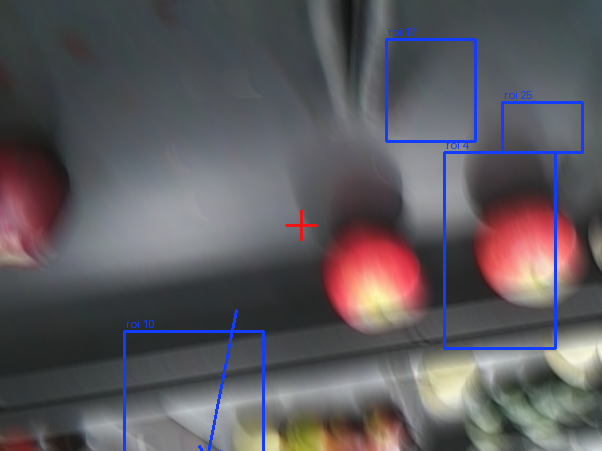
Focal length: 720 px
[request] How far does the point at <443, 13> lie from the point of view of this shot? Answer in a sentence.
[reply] Along the camera's viewing axis, the point at <443, 13> is 82 millimeters out.
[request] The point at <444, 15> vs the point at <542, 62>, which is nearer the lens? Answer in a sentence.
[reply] Of the point at <444, 15> and the point at <542, 62>, the one in front from the camera's view is the point at <444, 15>.
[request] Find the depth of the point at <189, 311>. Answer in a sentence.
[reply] Along the camera's viewing axis, the point at <189, 311> is 858 millimeters out.
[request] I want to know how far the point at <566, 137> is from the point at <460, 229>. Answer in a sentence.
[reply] Measured in 3D, the distance from the point at <566, 137> to the point at <460, 229> is 172 millimeters.
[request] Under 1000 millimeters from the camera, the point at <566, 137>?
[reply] yes
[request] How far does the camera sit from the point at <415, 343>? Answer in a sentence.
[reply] The range from the camera to the point at <415, 343> is 912 millimeters.
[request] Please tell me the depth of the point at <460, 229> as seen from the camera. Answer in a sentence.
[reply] The point at <460, 229> is at a depth of 765 millimeters.
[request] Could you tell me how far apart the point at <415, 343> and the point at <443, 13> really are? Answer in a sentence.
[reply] As the crow flies, the point at <415, 343> to the point at <443, 13> is 859 millimeters.
